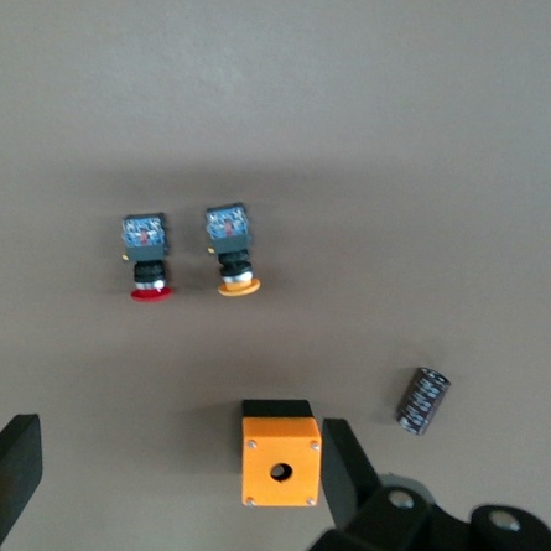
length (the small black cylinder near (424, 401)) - 68 mm
